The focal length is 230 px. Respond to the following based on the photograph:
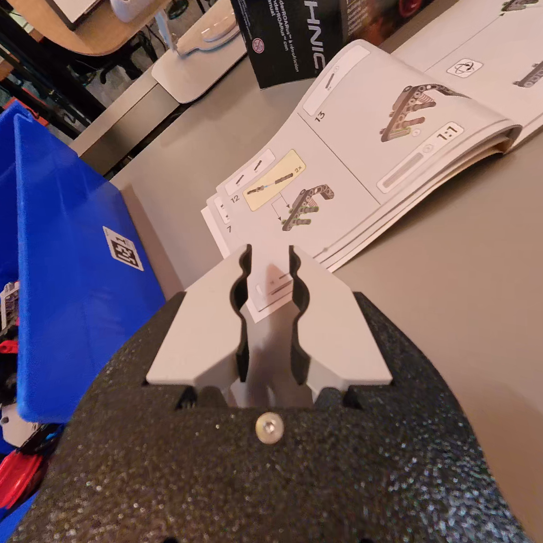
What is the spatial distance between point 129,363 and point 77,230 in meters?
0.137

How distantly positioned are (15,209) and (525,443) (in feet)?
1.431

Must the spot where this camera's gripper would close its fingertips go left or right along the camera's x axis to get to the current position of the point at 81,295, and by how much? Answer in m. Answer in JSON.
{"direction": "left", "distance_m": 0.101}

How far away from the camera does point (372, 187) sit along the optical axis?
14.7cm

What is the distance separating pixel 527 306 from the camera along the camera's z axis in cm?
11.3

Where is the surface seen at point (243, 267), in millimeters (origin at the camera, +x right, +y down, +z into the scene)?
(-14, -2, 118)

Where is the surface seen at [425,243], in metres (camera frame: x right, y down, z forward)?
(0.094, -0.017, 0.139)

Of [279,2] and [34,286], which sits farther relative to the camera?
[279,2]

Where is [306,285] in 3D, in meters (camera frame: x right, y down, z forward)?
(0.015, 0.006, 0.100)

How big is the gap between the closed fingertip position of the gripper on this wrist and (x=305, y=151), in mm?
92

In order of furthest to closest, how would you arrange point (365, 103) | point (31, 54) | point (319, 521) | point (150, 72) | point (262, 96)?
point (31, 54)
point (150, 72)
point (262, 96)
point (365, 103)
point (319, 521)

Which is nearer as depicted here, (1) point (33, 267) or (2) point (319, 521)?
(2) point (319, 521)

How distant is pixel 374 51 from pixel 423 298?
0.174 metres

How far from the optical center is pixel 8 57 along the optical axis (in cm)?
87.8

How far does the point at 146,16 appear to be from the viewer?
0.197 m

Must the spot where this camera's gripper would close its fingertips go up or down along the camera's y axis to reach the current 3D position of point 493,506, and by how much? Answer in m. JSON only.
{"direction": "down", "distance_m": 0.059}

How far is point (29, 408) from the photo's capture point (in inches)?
2.85

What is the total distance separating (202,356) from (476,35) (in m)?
0.283

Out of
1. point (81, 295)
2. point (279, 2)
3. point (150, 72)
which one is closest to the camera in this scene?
point (81, 295)

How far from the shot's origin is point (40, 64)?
45.1 centimetres

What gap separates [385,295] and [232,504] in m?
0.127

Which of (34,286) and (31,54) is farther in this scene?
(31,54)

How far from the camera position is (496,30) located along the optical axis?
0.164 m

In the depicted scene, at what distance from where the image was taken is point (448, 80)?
0.537ft

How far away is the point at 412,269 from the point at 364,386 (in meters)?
0.101

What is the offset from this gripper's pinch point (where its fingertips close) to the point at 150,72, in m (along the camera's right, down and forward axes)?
(-0.193, -0.303, 0.211)

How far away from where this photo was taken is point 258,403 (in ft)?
0.475
